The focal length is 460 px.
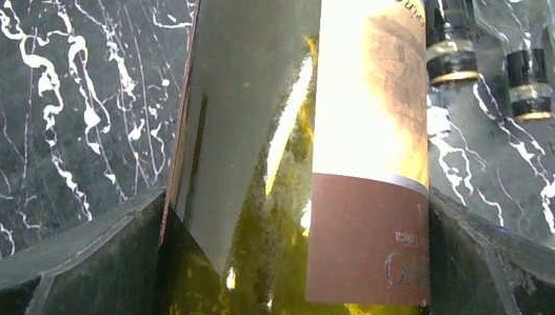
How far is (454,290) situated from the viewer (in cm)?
10.5

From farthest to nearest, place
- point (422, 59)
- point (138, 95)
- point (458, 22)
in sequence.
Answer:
point (138, 95) > point (458, 22) > point (422, 59)

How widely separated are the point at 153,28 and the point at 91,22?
0.07 m

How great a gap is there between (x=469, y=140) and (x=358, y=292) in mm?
333

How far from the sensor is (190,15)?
1.453 feet

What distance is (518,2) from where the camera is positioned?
0.35 metres

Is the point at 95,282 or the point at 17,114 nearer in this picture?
the point at 95,282

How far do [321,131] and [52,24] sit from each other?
1.456 ft

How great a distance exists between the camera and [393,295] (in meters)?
0.10

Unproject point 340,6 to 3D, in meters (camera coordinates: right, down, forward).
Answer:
(0.016, -0.039, 0.115)

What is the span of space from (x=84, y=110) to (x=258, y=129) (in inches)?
15.13

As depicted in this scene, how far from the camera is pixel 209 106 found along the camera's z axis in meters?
0.12

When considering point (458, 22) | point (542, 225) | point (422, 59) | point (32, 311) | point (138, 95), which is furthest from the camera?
point (138, 95)

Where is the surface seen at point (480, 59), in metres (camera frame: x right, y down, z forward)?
(0.185, -0.089, 0.400)

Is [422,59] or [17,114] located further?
[17,114]

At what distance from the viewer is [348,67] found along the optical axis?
0.368 feet

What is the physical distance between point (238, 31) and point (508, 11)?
31.5cm

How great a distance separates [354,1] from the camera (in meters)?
0.12

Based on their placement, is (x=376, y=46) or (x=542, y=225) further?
(x=542, y=225)

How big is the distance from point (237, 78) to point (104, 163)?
0.36 metres

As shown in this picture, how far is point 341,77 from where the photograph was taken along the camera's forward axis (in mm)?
111

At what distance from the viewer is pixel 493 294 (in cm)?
8.3

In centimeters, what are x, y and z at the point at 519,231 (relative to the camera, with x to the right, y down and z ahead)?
(20.8, 6.3, 38.2)
